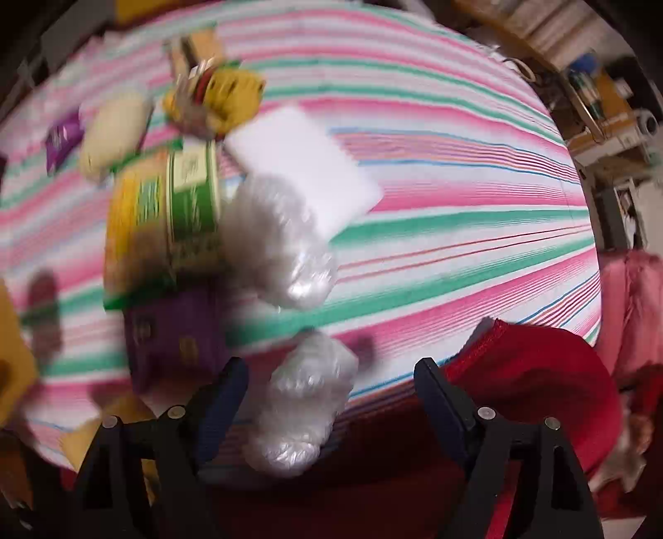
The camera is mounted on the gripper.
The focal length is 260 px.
Comparing how far pixel 228,325 and pixel 503,123 are from the camera, the nearer is pixel 228,325.
Seen from the camera, pixel 239,87 lies at a depth of 13 centimeters.
Between pixel 170,424 and pixel 315,94, the more distant from the lens is pixel 315,94.
In camera coordinates, pixel 448,261 has a depth of 17 centimeters.
